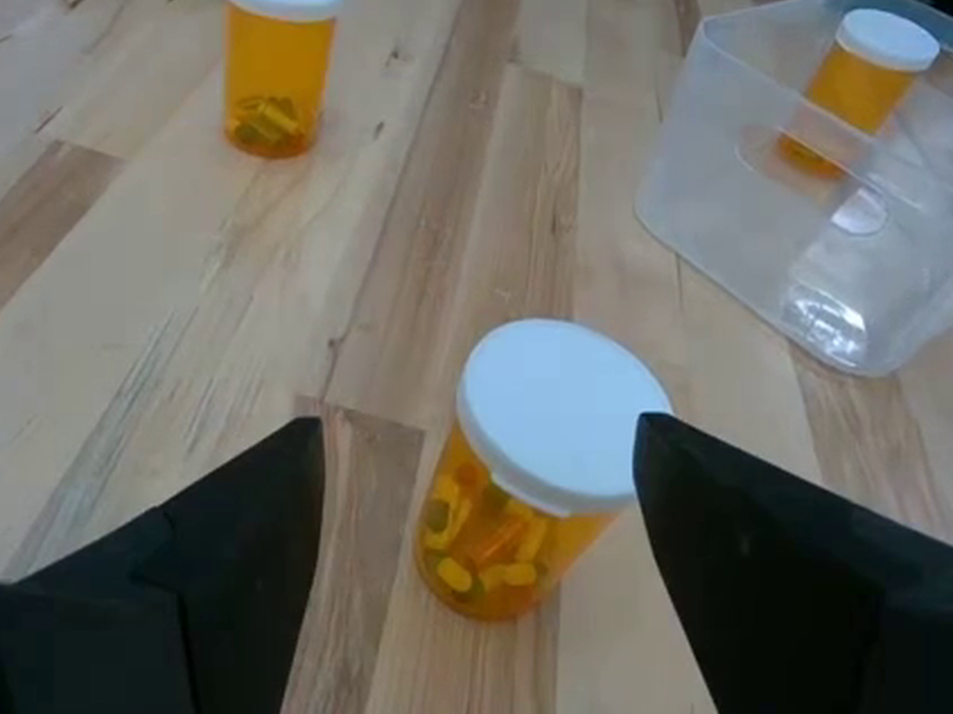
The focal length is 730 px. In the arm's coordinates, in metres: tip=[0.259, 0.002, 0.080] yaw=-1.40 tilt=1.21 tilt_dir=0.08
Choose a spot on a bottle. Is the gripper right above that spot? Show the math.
Bottle: at (527, 482)
Where the gripper would land: (372, 695)
Error right in the image ≈ 0.017 m
Error up in the image ≈ 0.016 m
Image right, in the arm's axes = (cos(yaw), sin(yaw)) = (cos(-1.40), sin(-1.40)) = (0.170, -0.985)
Image up, in the arm's axes = (-sin(yaw), cos(yaw)) = (0.985, 0.170)
Move = error right · image right + error up · image up = 0.017 · (0.170, -0.985) + 0.016 · (0.985, 0.170) = (0.019, -0.014) m
Target = tip + move = (0.259, 0.002) + (0.019, -0.014) = (0.278, -0.012) m
Length of the move = √(0.019² + (-0.014)²) = 0.024 m
Lined up (within 0.02 m)? 0.024 ≥ 0.02, so no
